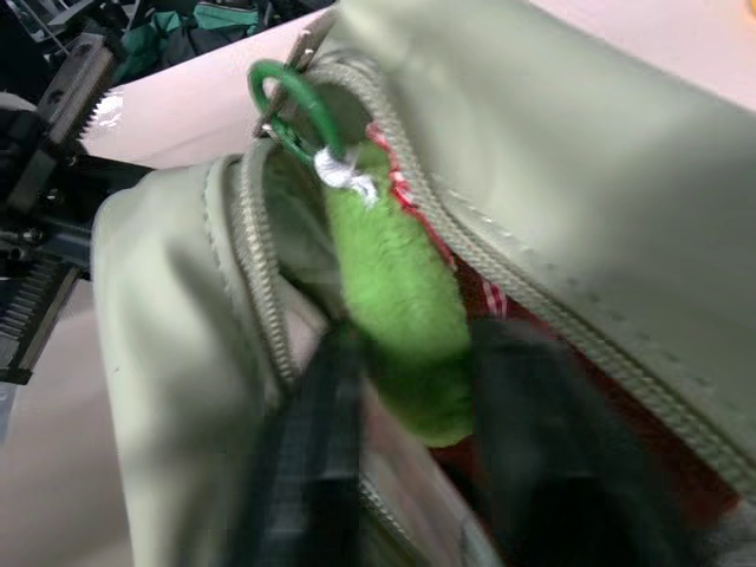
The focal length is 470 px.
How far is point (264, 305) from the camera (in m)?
0.082
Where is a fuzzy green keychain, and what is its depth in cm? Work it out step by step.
Position in the image: (403, 300)
Opposite edges: (349, 315), (454, 277)
Size in pixels = sqrt((454 - 349)**2 + (315 - 277)**2) = 112 px
Actual size ~ 2.1 cm
Depth = focal length * actual size / size in pixels = 470 * 2.1 / 112 = 8.8 cm
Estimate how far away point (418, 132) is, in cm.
8.8
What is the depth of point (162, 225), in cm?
8.8
